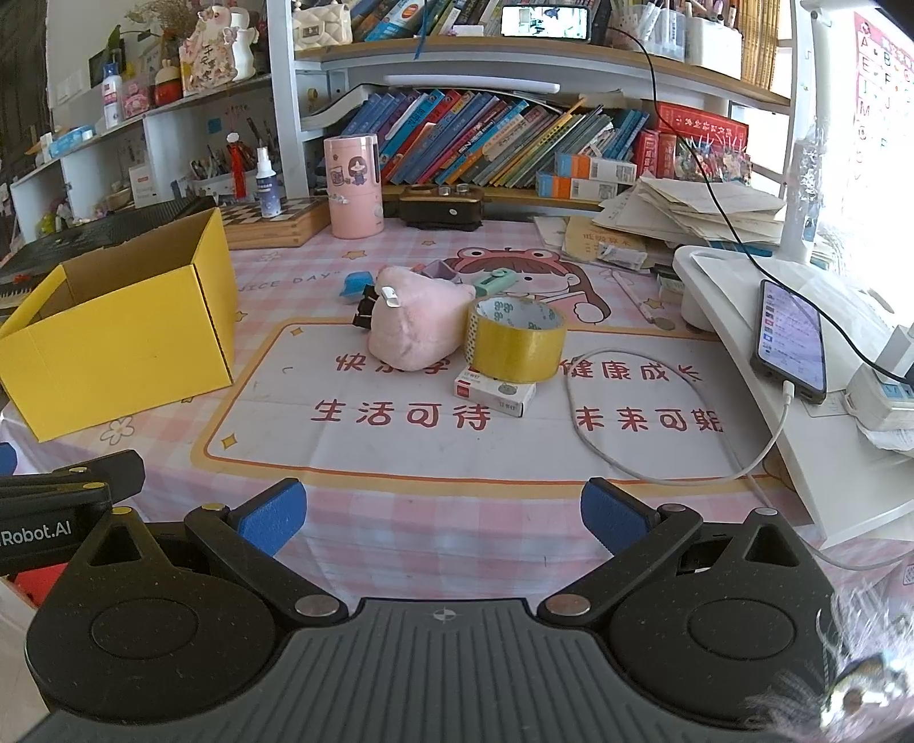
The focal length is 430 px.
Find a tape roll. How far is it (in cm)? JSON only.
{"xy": [515, 339], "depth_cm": 30.6}
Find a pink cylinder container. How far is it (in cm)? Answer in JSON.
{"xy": [353, 171], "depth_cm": 56.8}
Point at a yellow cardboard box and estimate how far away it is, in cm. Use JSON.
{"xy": [128, 328], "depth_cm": 27.4}
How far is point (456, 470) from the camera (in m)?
0.275
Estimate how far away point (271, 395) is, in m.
0.337
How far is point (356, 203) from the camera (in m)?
0.598
